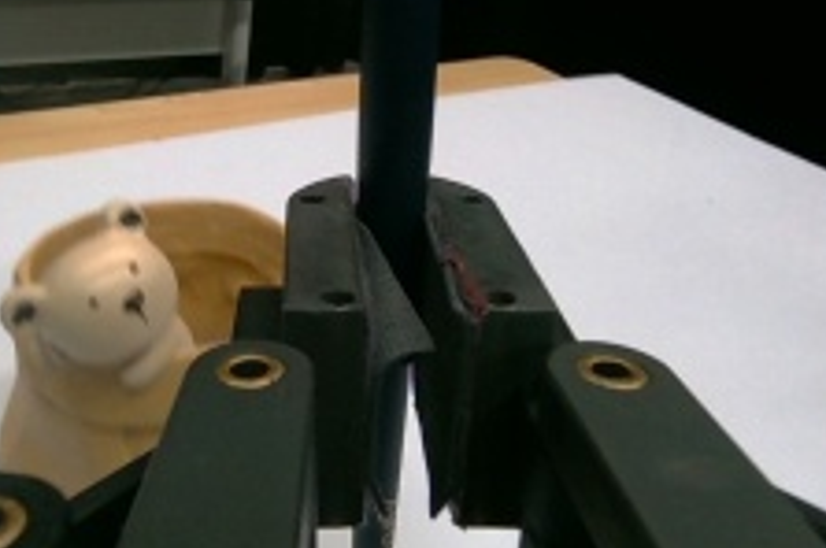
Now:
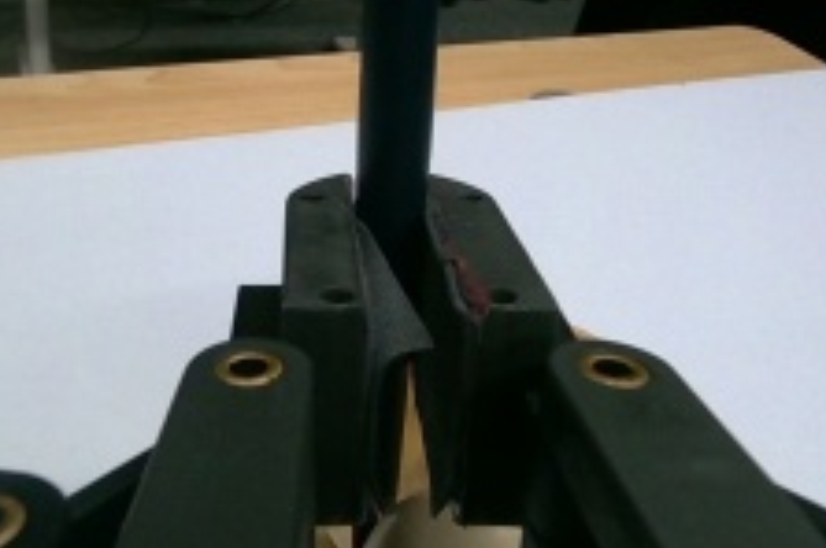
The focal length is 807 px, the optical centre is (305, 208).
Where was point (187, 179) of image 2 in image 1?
[5, 191]
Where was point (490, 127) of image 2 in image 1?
[270, 138]
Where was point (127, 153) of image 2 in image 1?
out of view
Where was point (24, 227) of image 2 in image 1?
out of view
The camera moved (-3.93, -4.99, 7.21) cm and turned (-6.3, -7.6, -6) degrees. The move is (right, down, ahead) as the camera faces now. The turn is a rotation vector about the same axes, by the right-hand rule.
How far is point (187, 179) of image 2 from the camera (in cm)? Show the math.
Same point in image 1: (5, 191)
Lens distortion: small
Without the rotation = (5, 191) rotated by (6.3, 7.6, 6) degrees = (127, 79)
Parallax in y = 79 - 179 = -100 px
Pixels from centre = 79 - 208 = -129 px
Depth = (focal length × move down - pixels from centre × move ahead) / parallax = (807 × (-4.99) - (-129) × 7.21) / (-100) = (-4026.93 - (-930.09)) / (-100) = -3096.84 / (-100) = 31.0 cm
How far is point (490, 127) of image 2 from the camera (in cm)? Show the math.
Same point in image 1: (270, 138)
Lens distortion: small
Without the rotation = (270, 138) rotated by (6.3, 7.6, 6) degrees = (390, 49)
Parallax in x = 390 - 490 = -100 px
Pixels from centre = 390 - 305 = 85 px
Depth = (focal length × move right - pixels from centre × move ahead) / parallax = (807 × (-3.93) - 85 × 7.21) / (-100) = (-3171.51 - 612.85) / (-100) = -3784.36 / (-100) = 37.8 cm
